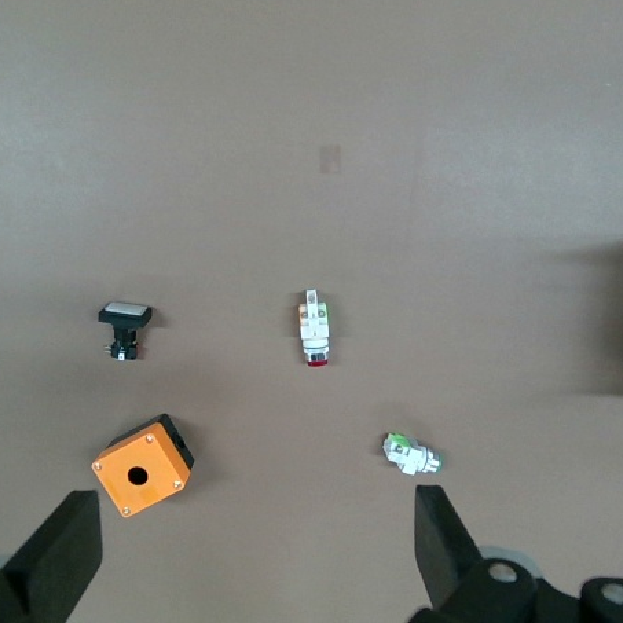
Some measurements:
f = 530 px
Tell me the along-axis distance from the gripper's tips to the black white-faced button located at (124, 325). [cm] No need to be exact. about 41 cm
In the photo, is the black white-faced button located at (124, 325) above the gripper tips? yes
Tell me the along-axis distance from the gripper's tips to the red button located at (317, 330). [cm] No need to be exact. about 41 cm
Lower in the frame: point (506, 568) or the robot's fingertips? point (506, 568)
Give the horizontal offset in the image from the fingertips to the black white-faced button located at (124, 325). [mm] left: 172 mm
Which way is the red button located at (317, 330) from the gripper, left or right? right
